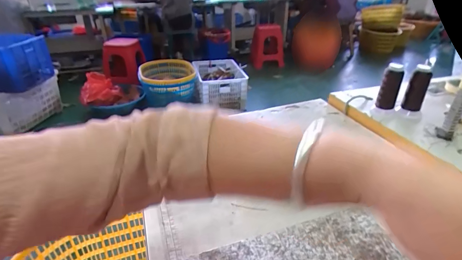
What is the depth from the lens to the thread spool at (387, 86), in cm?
69.9
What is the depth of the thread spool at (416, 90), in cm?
69.5
